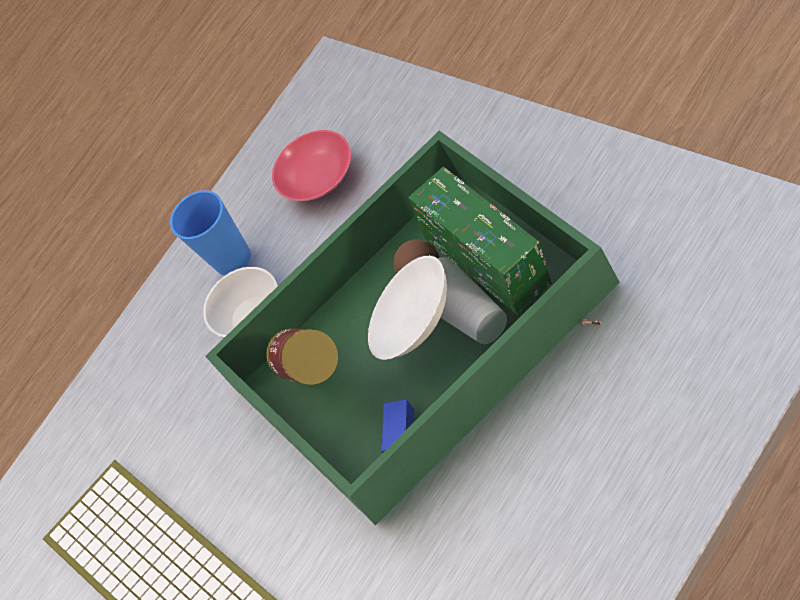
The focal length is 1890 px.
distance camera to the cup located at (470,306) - 2.18m
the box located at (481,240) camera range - 2.15m
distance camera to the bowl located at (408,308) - 2.23m
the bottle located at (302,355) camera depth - 2.12m
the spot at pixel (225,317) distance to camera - 2.39m
